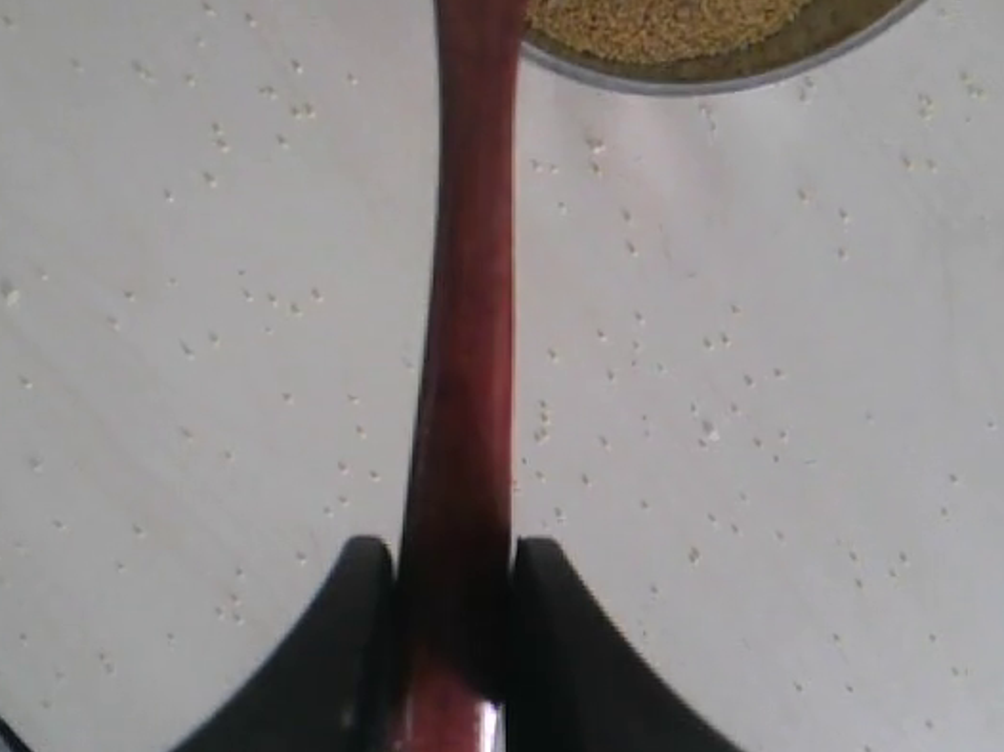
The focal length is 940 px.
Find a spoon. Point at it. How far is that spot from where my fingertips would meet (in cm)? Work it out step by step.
Where the fingertips would meet: pixel (451, 607), depth: about 12.0 cm
Spoon: pixel (453, 588), depth: about 10.8 cm
Ahead = object depth - fingertip depth = 10.8 - 12.0 = -1.2 cm
Right of the fingertips: about 0.0 cm
Down from the fingertips: about -0.5 cm
Total distance = sqrt(ahead^2 + right^2 + down^2) = sqrt((-1.2)^2 + 0.0^2 + (-0.5)^2) = 1.3 cm
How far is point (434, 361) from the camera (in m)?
0.112
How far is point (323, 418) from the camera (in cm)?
27.7
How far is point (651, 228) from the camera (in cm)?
26.6
